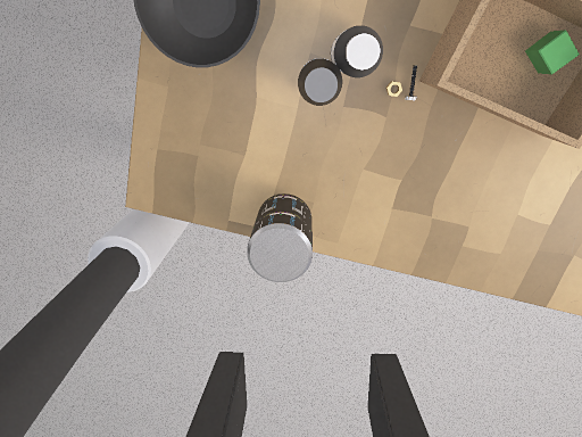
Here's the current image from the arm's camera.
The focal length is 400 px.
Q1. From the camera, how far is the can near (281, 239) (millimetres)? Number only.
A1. 442

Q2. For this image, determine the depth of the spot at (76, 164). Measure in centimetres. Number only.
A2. 116.8

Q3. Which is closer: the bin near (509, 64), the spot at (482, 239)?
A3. bin near (509, 64)

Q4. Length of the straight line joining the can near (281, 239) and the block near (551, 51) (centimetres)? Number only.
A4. 35.1

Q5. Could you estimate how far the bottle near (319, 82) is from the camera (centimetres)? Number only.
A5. 36.7

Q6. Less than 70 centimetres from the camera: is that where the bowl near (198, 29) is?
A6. Yes

